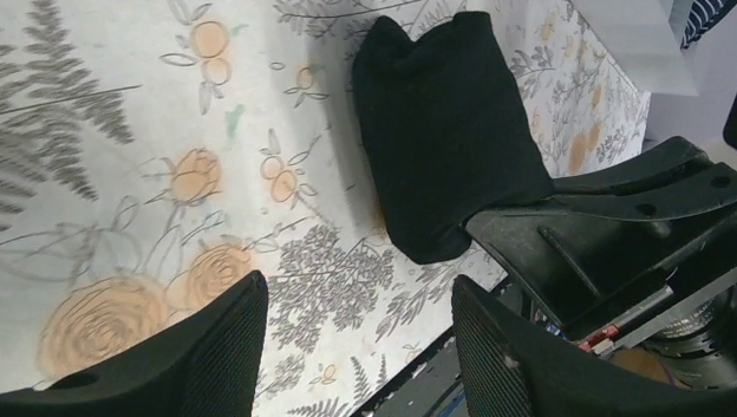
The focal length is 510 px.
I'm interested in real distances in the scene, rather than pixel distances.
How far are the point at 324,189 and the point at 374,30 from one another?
0.067 m

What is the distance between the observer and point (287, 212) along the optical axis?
20.3 cm

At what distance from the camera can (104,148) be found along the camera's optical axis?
0.144m

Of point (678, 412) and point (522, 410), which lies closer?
point (678, 412)

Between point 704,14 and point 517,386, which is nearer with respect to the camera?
point 517,386

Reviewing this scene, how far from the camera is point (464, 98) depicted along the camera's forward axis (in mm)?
191

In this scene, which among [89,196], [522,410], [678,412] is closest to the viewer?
[678,412]

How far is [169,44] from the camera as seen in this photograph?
5.95 inches

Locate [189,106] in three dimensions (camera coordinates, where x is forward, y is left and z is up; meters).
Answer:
(0.160, 0.057, 0.032)

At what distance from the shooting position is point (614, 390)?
67 mm

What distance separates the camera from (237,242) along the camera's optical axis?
0.613 ft

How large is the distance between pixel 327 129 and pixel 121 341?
0.109 meters

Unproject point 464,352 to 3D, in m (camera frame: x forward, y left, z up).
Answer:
(0.131, -0.025, -0.038)

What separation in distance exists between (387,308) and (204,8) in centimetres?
17.6

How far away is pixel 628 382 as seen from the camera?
7.2cm

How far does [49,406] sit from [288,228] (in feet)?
0.520

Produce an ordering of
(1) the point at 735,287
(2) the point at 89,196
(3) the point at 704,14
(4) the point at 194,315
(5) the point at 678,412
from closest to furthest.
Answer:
(5) the point at 678,412 → (4) the point at 194,315 → (2) the point at 89,196 → (1) the point at 735,287 → (3) the point at 704,14

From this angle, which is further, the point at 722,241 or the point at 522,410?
the point at 722,241

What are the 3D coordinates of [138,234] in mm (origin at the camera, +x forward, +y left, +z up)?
(157, 71, -8)

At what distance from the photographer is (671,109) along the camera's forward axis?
66.3 cm

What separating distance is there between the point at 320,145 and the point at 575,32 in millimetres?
273

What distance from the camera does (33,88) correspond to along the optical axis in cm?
12.7

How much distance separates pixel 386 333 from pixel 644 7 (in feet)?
0.913
